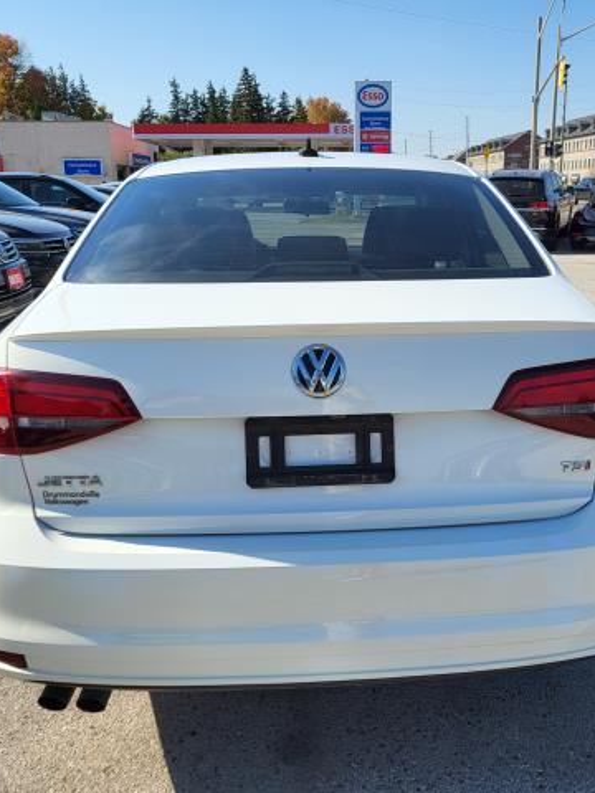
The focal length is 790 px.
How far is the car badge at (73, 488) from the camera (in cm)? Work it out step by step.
Edge pixels: (37, 487), (102, 487)
Real span ≈ 14.3 cm
Span in pixels = 102 - 37 = 65 px
Depth = focal length × real span / span in pixels = 790 × 14.3 / 65 = 173.8 cm
